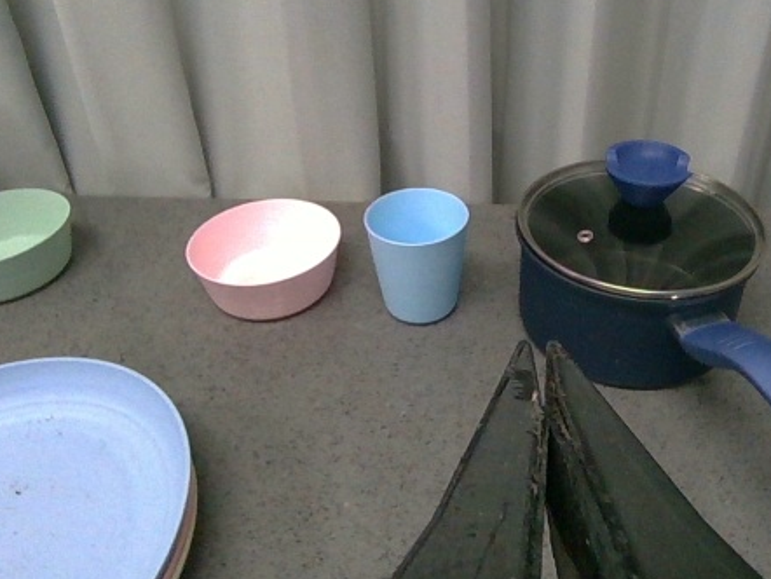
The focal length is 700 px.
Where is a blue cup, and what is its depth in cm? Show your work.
Position in the image: (414, 225)
Edges: (416, 189), (416, 323)
Apparent size = 323 - 189 = 134 px
True size ≈ 10.5 cm
Depth = focal length * true size / apparent size = 700 * 10.5 / 134 = 54.9 cm
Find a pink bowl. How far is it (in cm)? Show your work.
Position in the image: (262, 257)
Edges: (187, 259), (335, 259)
Apparent size = 335 - 187 = 148 px
True size ≈ 11.7 cm
Depth = focal length * true size / apparent size = 700 * 11.7 / 148 = 55.3 cm
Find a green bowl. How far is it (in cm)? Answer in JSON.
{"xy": [18, 260], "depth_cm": 54.7}
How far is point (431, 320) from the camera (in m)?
0.536
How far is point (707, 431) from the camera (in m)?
0.448
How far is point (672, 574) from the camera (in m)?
0.061
